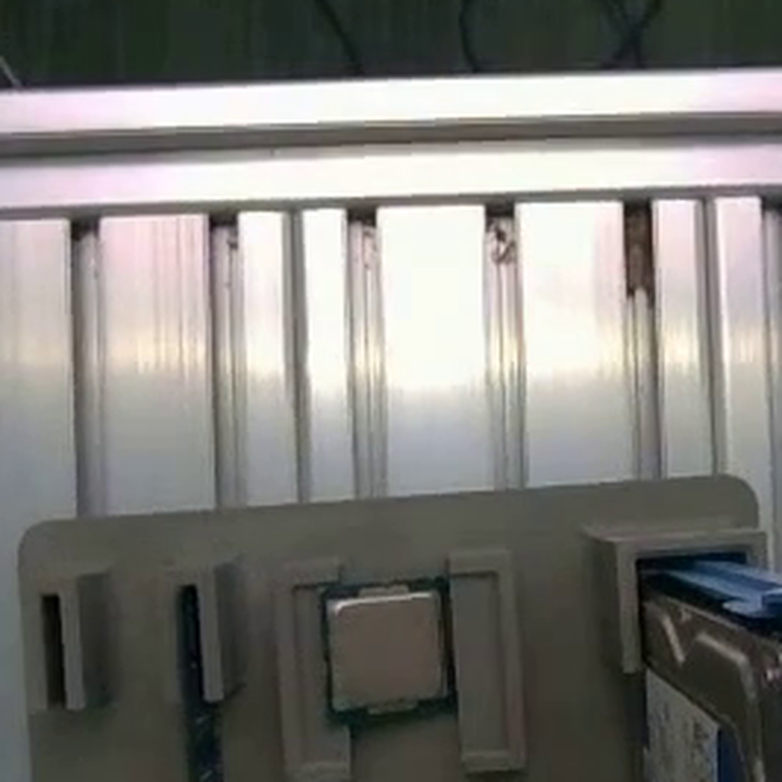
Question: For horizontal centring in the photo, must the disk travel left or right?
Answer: left

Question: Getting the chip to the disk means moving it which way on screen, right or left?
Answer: right

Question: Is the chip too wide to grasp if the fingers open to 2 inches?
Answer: no

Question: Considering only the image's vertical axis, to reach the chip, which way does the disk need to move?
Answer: up

